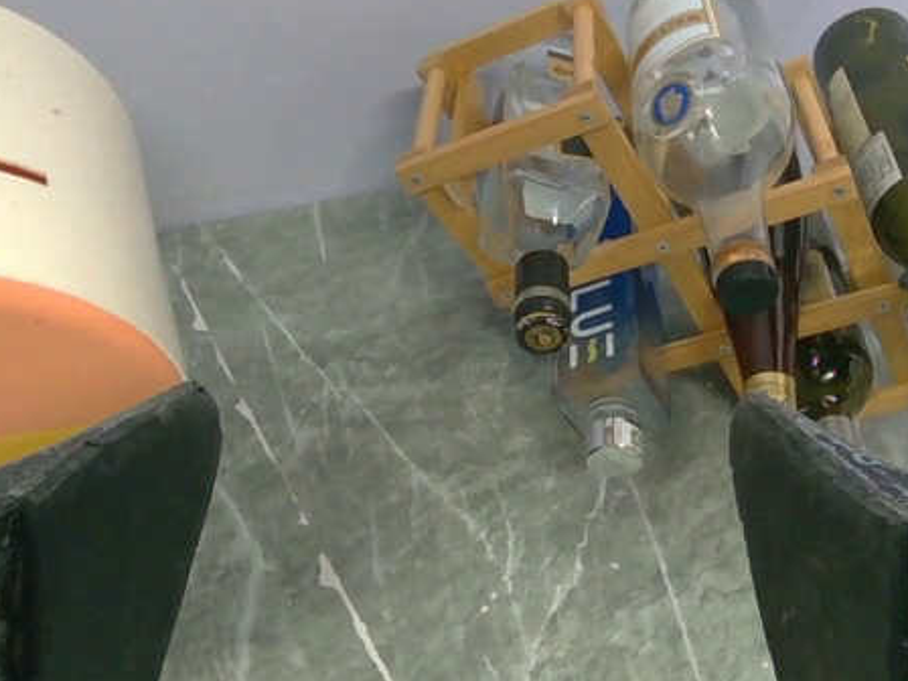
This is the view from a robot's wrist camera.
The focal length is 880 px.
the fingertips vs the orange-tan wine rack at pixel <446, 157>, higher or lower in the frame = lower
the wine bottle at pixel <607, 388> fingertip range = 38.6 cm
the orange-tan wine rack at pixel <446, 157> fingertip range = 35.7 cm
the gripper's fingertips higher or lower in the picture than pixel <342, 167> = lower
